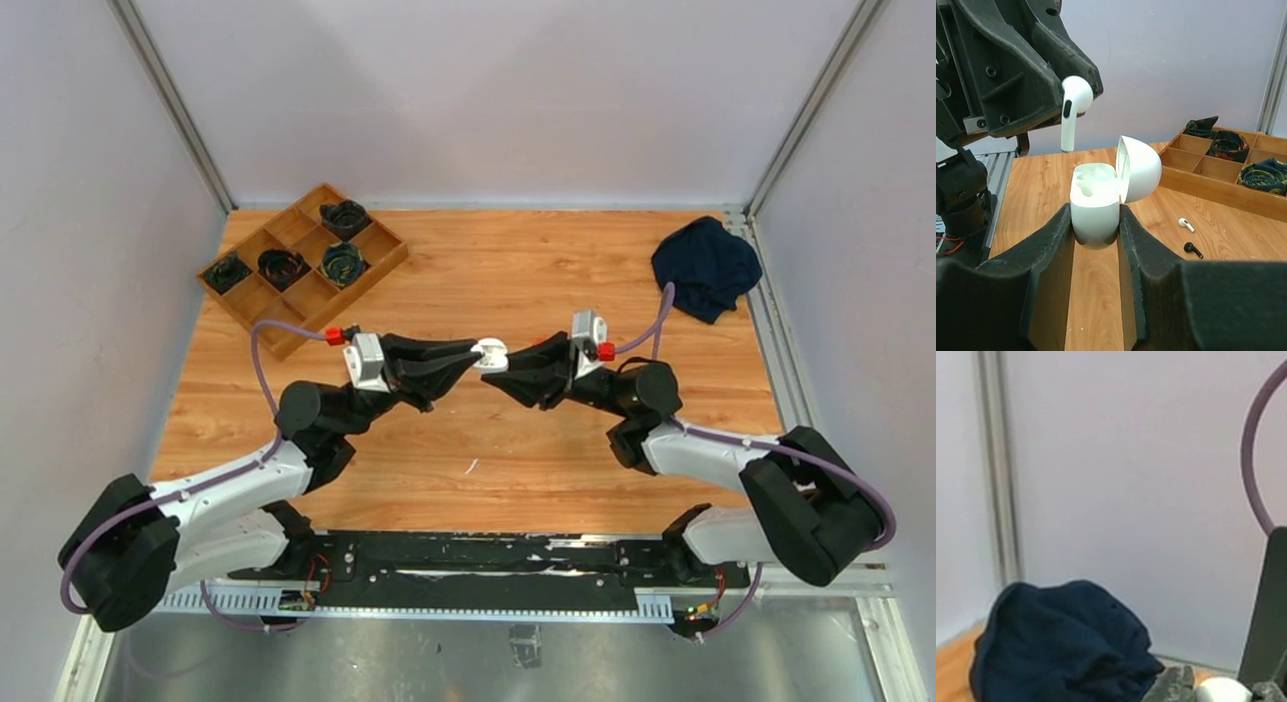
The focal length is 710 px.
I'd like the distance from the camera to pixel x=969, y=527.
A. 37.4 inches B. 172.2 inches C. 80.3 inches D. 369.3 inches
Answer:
A
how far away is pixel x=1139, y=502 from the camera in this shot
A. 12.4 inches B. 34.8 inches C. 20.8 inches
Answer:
B
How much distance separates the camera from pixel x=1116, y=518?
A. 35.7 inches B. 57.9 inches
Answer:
A
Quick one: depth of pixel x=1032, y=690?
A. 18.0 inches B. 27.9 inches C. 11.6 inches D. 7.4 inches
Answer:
B
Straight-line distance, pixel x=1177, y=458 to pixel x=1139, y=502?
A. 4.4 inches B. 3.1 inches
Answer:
B
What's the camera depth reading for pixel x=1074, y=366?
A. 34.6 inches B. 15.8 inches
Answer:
A
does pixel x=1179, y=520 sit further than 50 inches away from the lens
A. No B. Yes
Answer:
A
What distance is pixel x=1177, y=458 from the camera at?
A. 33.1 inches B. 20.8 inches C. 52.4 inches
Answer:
A
